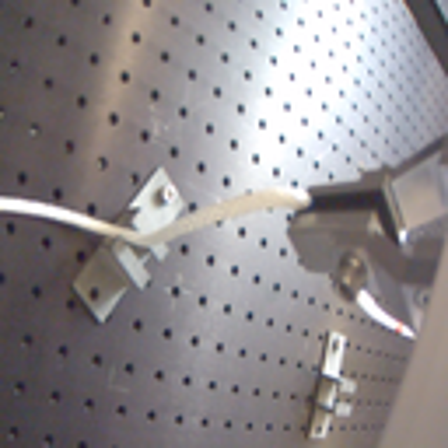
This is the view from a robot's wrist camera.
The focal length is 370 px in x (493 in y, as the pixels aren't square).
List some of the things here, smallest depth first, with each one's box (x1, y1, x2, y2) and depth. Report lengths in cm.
- metal clip bracket: [74, 168, 186, 322]; 22.6 cm
- metal clip bracket: [308, 332, 357, 438]; 34.5 cm

